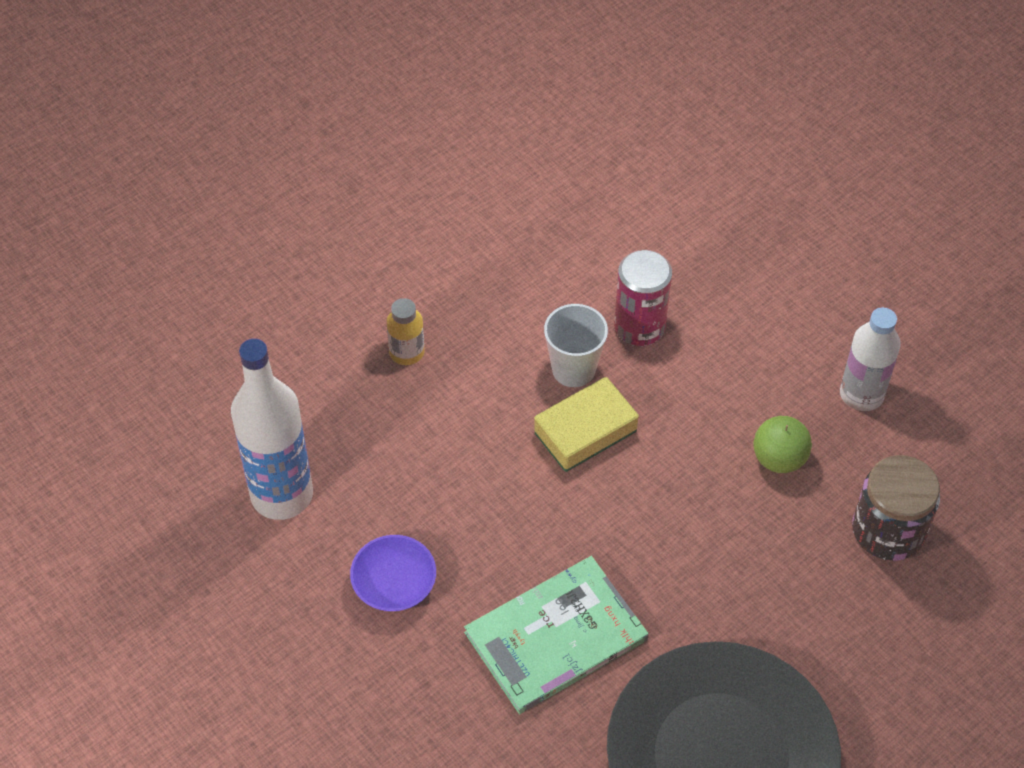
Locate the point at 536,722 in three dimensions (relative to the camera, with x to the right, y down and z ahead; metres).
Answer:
(0.027, 0.379, 2.058)

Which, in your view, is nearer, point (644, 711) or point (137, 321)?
point (644, 711)

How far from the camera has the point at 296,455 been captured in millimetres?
2110

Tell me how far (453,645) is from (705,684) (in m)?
0.290

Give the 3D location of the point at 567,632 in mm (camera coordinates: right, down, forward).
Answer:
(63, 284, 2103)

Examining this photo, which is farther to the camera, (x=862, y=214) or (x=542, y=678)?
(x=862, y=214)

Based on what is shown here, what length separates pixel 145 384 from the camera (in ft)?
7.578

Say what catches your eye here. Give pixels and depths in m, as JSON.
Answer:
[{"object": "book", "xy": [555, 634], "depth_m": 2.102}]

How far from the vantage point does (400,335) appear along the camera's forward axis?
2.274 meters

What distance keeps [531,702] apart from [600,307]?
1.854 feet

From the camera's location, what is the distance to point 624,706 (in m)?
2.046

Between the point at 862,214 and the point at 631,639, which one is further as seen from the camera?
the point at 862,214

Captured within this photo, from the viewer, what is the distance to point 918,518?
2.095 metres

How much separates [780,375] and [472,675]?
563mm

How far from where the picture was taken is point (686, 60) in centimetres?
262.1

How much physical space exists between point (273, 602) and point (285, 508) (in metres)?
0.115

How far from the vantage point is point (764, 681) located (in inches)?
81.59

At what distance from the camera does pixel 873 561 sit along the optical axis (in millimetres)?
2172
